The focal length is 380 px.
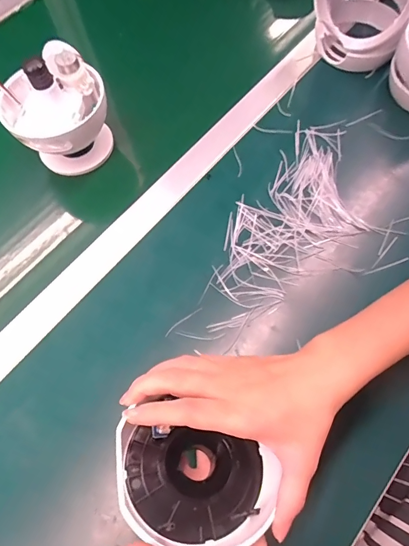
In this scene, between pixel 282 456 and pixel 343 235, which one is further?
pixel 343 235

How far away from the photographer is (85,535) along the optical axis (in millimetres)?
320

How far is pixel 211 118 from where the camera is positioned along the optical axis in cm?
109.3

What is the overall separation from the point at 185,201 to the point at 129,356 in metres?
0.191

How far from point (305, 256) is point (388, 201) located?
12.5 centimetres

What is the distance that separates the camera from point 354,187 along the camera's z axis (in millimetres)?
469

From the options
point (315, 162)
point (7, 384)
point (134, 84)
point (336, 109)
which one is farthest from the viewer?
point (134, 84)

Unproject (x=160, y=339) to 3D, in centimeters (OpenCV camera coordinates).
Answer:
(-4.5, 7.1, 39.9)

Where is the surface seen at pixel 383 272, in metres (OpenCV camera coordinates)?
(0.193, 0.001, 0.404)

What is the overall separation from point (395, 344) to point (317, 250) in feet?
0.573

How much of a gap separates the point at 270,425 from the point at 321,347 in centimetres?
7.0

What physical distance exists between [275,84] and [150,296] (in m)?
0.363

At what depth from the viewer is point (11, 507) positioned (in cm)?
33.9

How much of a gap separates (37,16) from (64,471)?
0.808m

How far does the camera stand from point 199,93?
3.344 feet

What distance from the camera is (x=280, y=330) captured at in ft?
1.258

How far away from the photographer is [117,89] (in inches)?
42.23

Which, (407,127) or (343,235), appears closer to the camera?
(343,235)

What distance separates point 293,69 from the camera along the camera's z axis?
0.565 meters

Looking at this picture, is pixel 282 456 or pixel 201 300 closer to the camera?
pixel 282 456

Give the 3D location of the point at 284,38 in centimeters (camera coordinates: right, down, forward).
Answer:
(15.4, -43.6, 76.1)

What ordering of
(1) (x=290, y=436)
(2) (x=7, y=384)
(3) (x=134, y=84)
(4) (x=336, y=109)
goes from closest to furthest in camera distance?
(1) (x=290, y=436), (2) (x=7, y=384), (4) (x=336, y=109), (3) (x=134, y=84)

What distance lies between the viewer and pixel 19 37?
0.799 metres
